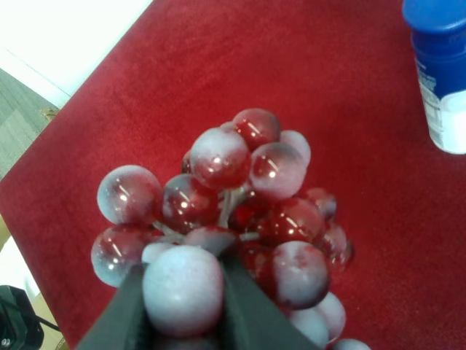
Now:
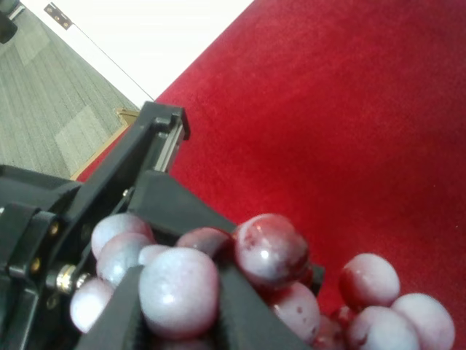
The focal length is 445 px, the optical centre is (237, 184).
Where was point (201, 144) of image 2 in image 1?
[122, 137]
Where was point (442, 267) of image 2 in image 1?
[352, 232]
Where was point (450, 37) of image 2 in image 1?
[348, 12]
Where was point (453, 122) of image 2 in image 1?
[354, 94]
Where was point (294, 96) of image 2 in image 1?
[209, 81]
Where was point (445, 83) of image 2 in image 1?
[346, 57]
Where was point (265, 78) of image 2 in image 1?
[180, 65]
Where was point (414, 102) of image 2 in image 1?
[319, 78]
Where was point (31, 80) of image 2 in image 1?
out of view
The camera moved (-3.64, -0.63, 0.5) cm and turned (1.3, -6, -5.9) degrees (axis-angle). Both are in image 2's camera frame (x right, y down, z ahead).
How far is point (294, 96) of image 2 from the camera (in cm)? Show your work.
Match in image 1: (209, 81)
Lens distortion: small
Without the rotation = (209, 81) rotated by (-1.3, 6, 5.9) degrees = (266, 92)
Shift in x = 266 - 294 = -28 px
Pixels from centre = 266 - 237 = 29 px
Depth = (focal length * move right - pixels from centre * move ahead) / shift = (445 * (-3.64) - 29 * 0.5) / (-28) = (-1619.8 - 14.5) / (-28) = -1634.3 / (-28) = 58.4 cm
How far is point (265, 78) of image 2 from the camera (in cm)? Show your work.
Match in image 1: (180, 65)
Lens distortion: small
Without the rotation = (180, 65) rotated by (-1.3, 6, 5.9) degrees = (239, 74)
Shift in x = 239 - 265 = -26 px
Pixels from centre = 239 - 237 = 2 px
Depth = (focal length * move right - pixels from centre * move ahead) / shift = (445 * (-3.64) - 2 * 0.5) / (-26) = (-1619.8 - 1) / (-26) = -1620.8 / (-26) = 62.3 cm
